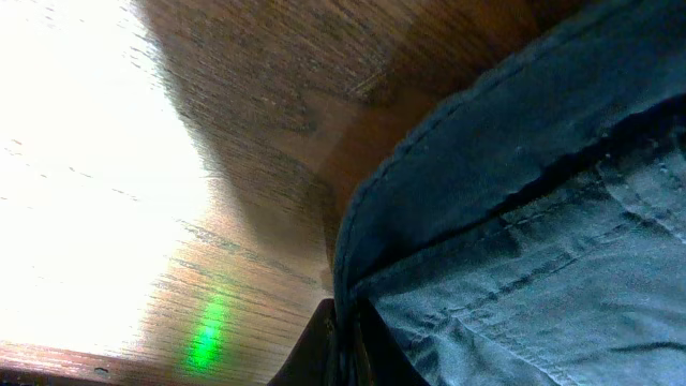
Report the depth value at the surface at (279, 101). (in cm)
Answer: It's 6.1 cm away.
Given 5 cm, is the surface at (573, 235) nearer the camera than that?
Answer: Nope
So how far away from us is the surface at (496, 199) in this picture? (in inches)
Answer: Somewhere near 3.3 in.
